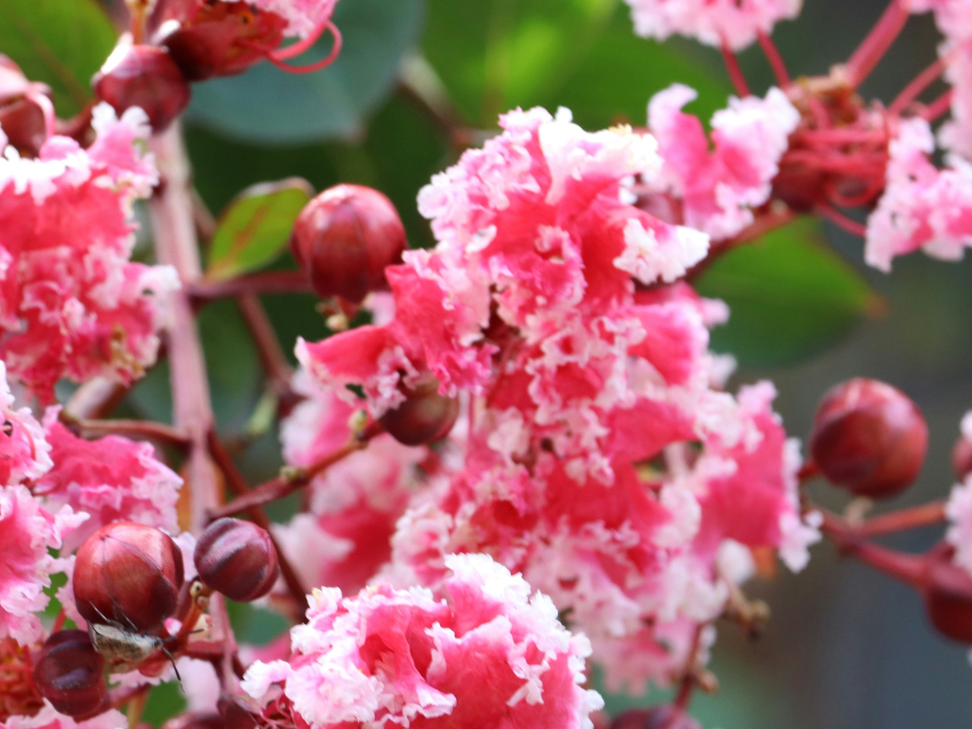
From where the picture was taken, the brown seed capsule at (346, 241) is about 20.2cm away.
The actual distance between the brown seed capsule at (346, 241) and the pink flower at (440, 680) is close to 4.0cm.
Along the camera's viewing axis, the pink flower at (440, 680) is 18.1cm out.
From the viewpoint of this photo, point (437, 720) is 18.2cm away.
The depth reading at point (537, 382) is 19.4cm.
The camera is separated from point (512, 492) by 19.9cm.
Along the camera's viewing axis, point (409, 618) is 18.1cm out.
